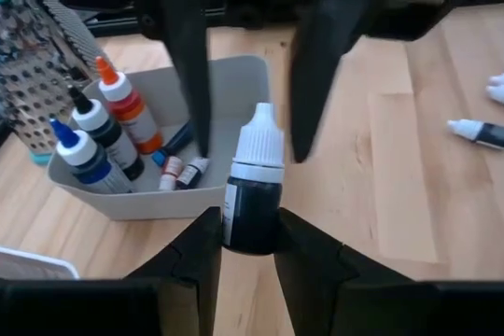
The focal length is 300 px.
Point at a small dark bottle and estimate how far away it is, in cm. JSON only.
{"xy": [91, 118], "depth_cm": 26.7}
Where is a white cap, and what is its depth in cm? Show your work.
Location: (117, 91)
Endpoints: (102, 94), (129, 81)
Size in the image = sqrt((129 - 102)^2 + (94 - 81)^2) = 30 px
Real size: about 2.8 cm
Depth = focal length * real size / size in the image = 300 * 2.8 / 30 = 28.0 cm
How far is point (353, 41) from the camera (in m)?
0.112
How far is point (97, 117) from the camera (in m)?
0.270
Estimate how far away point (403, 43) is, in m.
0.381
